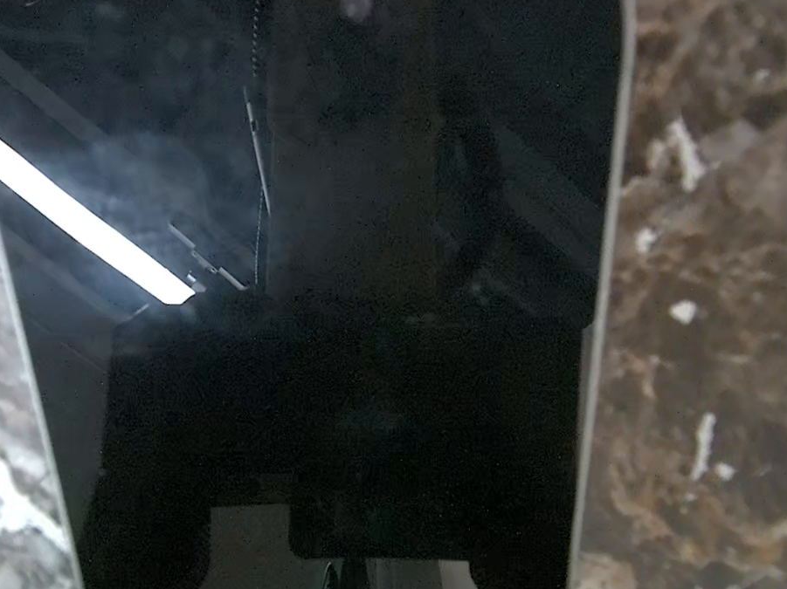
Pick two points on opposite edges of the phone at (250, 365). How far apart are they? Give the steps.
Real size: about 7.9 cm
Edge pixels: (31, 365), (596, 365)
Size in pixels = 596 - 31 = 565 px
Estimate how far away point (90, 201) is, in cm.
7.5
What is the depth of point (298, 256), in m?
0.076
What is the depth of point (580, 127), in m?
0.072
